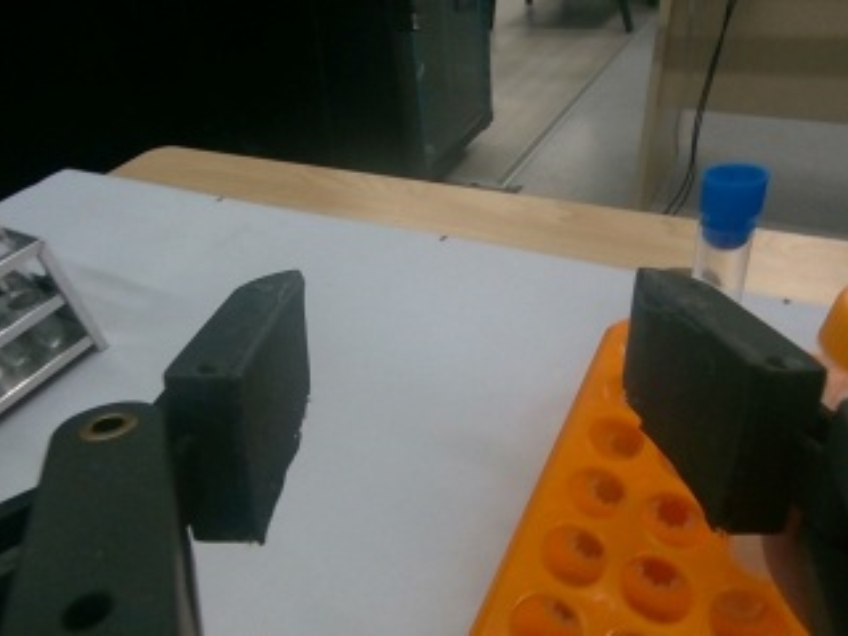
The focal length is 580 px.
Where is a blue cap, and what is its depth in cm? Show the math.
Pixel: (732, 194)
Edge pixels: (734, 165), (734, 245)
Apparent span = 245 - 165 = 80 px
Actual span ≈ 2.1 cm
Depth = focal length · actual span / apparent span = 580 · 2.1 / 80 = 15.2 cm
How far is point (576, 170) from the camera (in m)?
1.834
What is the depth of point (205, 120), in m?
1.451
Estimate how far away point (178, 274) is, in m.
0.381
